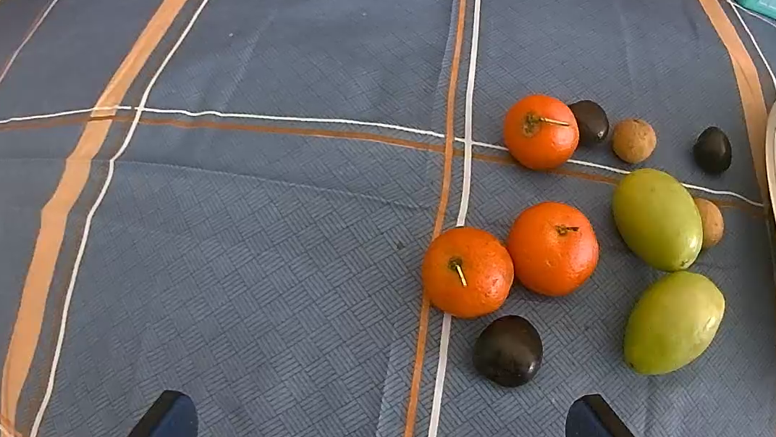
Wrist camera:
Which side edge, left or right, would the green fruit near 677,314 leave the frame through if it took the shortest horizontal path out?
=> right
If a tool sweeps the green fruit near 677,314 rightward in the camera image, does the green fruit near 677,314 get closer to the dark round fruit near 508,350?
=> no
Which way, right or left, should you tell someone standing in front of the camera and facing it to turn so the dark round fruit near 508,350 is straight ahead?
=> left
